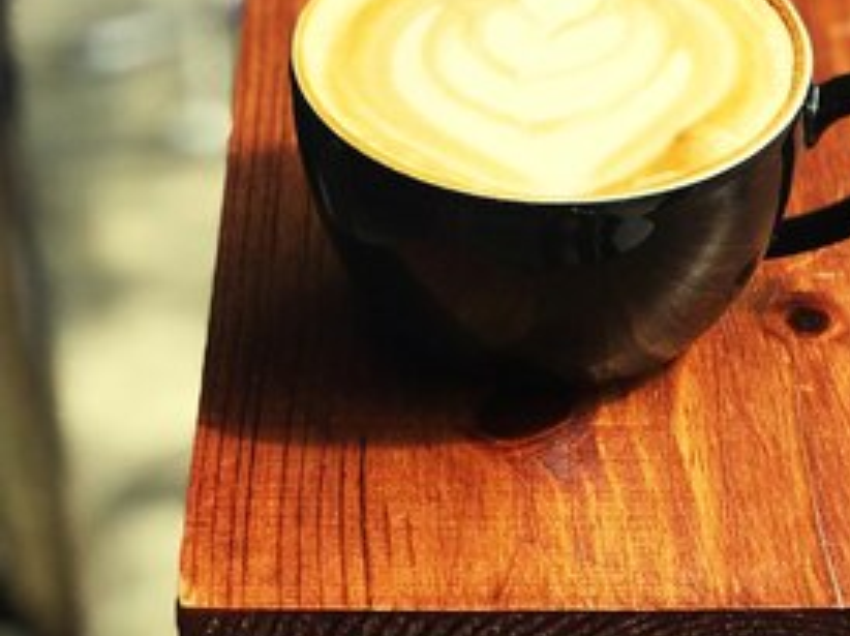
Compute the norm of the vector from the black coffee cup near (590, 243) to the coffee near (553, 57).
Answer:
Approx. 6.1 cm
